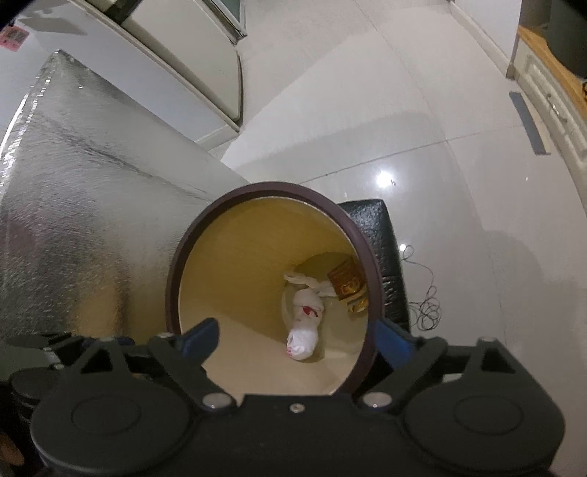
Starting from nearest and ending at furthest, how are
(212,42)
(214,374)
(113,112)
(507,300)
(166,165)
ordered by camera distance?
(214,374), (113,112), (166,165), (507,300), (212,42)

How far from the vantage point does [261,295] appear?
0.452 metres

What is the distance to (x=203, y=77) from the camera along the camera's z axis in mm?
739

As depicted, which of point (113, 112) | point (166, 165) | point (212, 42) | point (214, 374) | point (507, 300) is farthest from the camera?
point (212, 42)

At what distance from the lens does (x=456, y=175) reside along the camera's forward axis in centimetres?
66.5

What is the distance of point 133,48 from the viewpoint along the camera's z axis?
1.553 ft

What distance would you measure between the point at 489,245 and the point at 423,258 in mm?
198

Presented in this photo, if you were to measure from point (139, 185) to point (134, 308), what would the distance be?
7.16 inches

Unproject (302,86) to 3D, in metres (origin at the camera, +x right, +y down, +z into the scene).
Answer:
(0.010, -0.645, 0.912)

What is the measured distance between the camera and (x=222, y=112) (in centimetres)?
87.3

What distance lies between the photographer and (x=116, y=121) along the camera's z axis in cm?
31.8

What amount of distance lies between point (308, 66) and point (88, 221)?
101.7cm

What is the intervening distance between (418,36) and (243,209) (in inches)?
42.86

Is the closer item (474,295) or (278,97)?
(474,295)

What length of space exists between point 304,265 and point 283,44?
113.4 cm

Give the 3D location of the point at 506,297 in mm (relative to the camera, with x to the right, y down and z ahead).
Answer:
(550, 115, 568)

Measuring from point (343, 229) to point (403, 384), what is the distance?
18.3 cm

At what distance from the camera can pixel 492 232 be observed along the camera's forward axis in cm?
60.6

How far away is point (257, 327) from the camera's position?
430 millimetres

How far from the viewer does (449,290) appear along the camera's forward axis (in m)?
0.636

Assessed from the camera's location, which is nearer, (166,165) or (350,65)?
(166,165)

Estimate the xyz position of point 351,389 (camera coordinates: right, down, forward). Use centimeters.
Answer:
(4.4, 11.4, 20.7)

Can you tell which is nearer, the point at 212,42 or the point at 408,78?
the point at 408,78
